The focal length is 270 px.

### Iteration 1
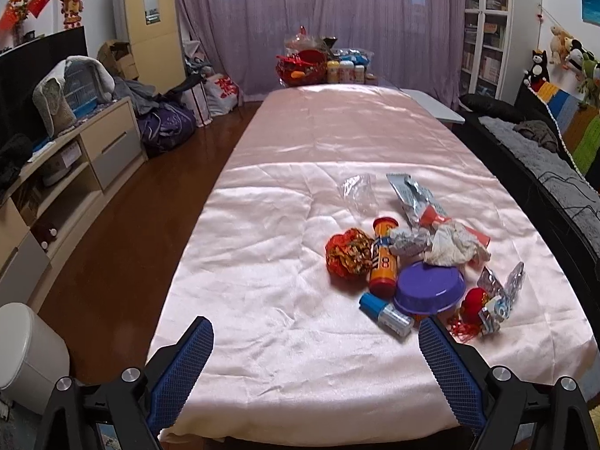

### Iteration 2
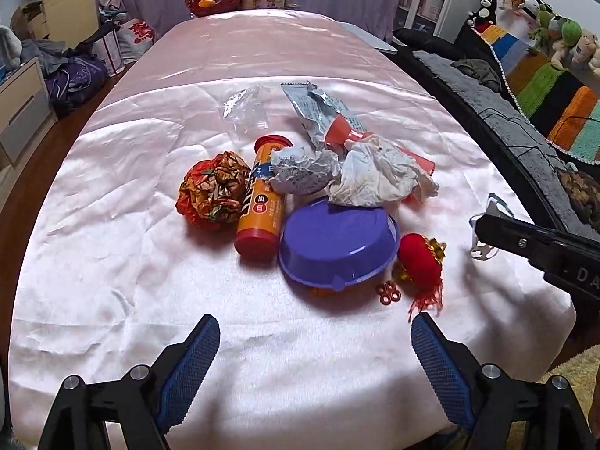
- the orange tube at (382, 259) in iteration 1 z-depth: 270 millimeters
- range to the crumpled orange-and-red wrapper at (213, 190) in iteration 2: 153 millimeters
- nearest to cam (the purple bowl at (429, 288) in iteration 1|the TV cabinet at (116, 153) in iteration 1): The purple bowl
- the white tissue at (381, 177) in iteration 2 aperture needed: 50 millimeters
